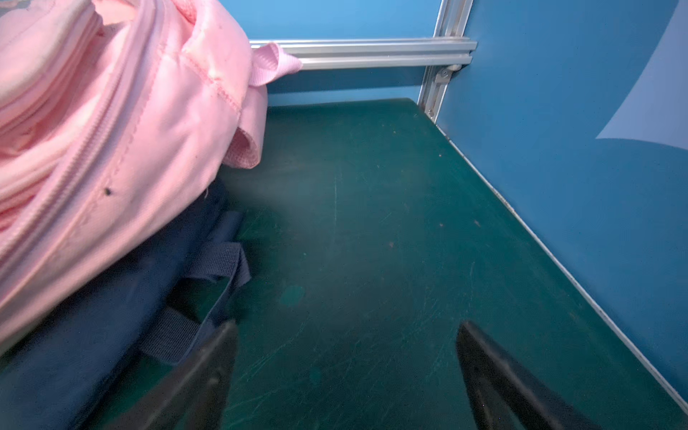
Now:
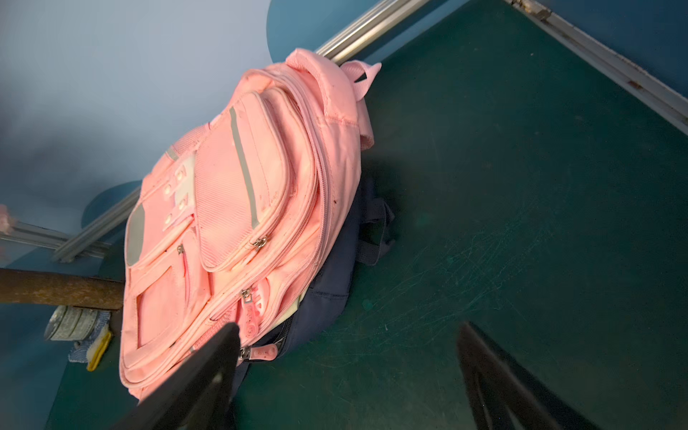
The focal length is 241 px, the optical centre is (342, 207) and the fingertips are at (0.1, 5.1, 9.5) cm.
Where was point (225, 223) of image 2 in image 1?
out of view
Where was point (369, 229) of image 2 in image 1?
[198, 292]
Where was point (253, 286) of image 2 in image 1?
out of view
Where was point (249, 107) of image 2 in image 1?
out of view
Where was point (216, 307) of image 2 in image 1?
out of view
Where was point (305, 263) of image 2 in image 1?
out of view
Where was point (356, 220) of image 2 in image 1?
[174, 265]
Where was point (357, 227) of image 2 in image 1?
[169, 278]
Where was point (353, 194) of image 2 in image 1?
[177, 203]
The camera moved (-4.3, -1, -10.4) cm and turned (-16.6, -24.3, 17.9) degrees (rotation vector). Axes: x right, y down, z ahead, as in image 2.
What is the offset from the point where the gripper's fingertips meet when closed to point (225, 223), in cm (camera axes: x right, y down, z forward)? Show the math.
Match in image 1: out of view, so can't triangulate
Estimated depth ~ 25.4 cm
Right of the camera = (x - centre x) * depth / focal length = (225 - 342) * 25.4 / 241 = -12.3 cm
Down from the camera = (y - centre y) * depth / focal length = (223 - 207) * 25.4 / 241 = 1.7 cm
Offset = (right, down, depth) - fingertips = (-12.3, 1.7, 25.4) - (0.1, 5.1, 9.5) = (-12.4, -3.4, 15.9) cm
Between the fingers? no
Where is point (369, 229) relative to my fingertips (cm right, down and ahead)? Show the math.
Match in image 1: (198, 292)
Lens distortion: small
With the camera's turn undone = (198, 292) rotated by (16.6, 24.3, -17.9) degrees = (335, 232)
Disparity in x = 335 - 369 = -34 px
Pixels from centre = 335 - 342 = -7 px
Depth = (focal length * move right - pixels from centre * move ahead) / disparity = (241 * (-4.3) - (-7) * (-10.4)) / (-34) = (-1036.3 - 72.8) / (-34) = -1109.1 / (-34) = 32.6 cm
Right of the camera ~ 3.6 cm
Down from the camera ~ 2.8 cm
Offset = (right, down, depth) - fingertips = (3.6, 2.8, 32.6) - (0.1, 5.1, 9.5) = (3.5, -2.3, 23.1) cm
Between the fingers? no
